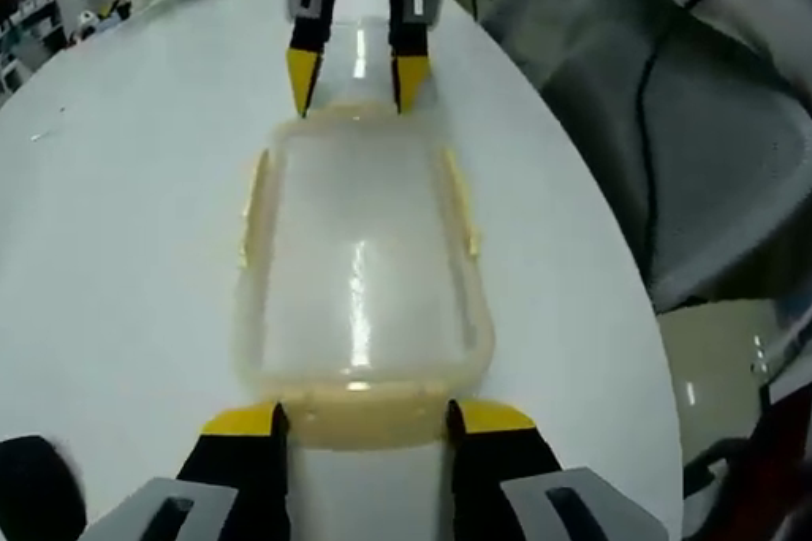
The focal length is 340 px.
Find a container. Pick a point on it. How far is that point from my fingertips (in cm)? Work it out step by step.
Where the fingertips would meet: at (359, 377), depth ≈ 12.4 cm
Container: at (363, 325), depth ≈ 14.7 cm
Forward = object depth − fingertip depth = 14.7 − 12.4 = 2.3 cm
Right of the fingertips ≈ 0.1 cm
Down from the fingertips ≈ -1.6 cm
Straight-line distance = √(forward² + right² + down²) = √(2.3² + 0.1² + (-1.6)²) = 2.8 cm
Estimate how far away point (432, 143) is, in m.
0.217
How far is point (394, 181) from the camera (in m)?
0.196
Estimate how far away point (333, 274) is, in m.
0.162
